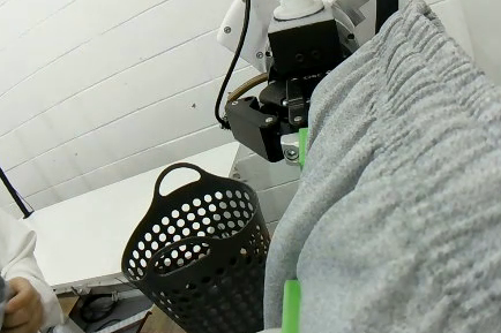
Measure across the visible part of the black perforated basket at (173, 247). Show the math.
True span ≈ 25.2 cm
Edges: (177, 323), (242, 183)
Span in the image = sqrt((242 - 177)^2 + (323 - 183)^2) = 154 px
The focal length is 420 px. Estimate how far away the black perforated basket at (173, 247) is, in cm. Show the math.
Distance from the camera = focal length * true span / span in the image = 420 * 25.2 / 154 = 68.7 cm
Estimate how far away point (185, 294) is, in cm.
55.2
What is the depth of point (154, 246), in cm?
73.1
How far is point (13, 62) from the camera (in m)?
1.68
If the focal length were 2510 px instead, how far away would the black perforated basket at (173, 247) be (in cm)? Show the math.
Distance from the camera = focal length * true span / span in the image = 2510 * 25.2 / 154 = 410.7 cm
